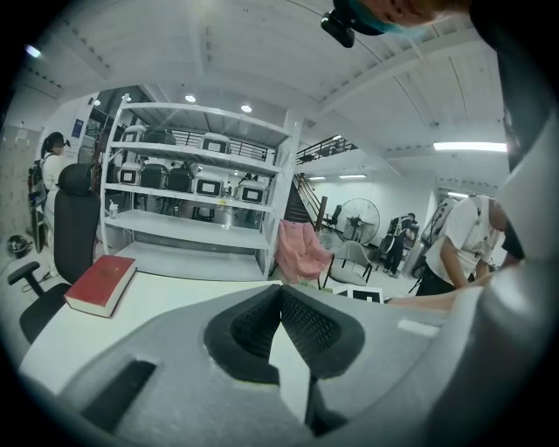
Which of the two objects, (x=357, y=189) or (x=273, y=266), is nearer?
(x=273, y=266)

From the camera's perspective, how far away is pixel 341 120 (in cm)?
198.8

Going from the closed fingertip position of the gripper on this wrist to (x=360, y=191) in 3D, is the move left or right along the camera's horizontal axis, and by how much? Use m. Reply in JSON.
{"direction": "right", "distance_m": 2.978}

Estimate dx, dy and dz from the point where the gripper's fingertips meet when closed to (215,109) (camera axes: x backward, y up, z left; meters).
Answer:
(-0.850, 1.117, 0.624)

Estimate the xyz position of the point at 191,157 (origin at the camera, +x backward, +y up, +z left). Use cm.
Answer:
(-124.7, 71.8, 99.8)

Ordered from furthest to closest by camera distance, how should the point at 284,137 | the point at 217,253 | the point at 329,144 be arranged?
the point at 329,144
the point at 217,253
the point at 284,137

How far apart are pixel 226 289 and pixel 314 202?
531.6cm

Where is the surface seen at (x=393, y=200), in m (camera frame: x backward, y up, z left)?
(-3.335, 0.640, -3.516)

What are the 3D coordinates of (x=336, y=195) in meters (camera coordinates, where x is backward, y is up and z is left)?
(-5.379, 1.078, -2.438)

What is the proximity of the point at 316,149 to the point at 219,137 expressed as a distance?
6157mm

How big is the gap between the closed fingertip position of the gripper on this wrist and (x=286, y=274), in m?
1.630

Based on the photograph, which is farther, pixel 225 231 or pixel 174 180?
pixel 225 231

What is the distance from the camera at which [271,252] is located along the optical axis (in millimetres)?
1500

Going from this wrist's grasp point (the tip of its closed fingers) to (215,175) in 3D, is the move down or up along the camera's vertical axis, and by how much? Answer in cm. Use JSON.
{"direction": "up", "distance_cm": 53.7}

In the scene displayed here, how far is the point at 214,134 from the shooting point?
113.7 cm

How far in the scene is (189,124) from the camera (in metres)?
1.190

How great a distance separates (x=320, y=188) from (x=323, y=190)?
11.33 inches

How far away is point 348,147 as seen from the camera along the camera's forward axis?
4372 mm

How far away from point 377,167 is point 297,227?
3868 millimetres

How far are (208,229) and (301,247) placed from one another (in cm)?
131.5

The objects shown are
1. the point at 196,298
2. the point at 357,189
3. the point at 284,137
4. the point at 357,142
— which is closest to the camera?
the point at 196,298

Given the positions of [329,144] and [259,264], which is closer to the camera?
[259,264]

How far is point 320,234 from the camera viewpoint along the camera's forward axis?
4.699 meters

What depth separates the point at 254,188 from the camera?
1474 mm

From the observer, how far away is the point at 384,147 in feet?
8.054

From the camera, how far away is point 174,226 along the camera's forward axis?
1.300m

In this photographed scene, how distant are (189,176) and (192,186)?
0.147 metres
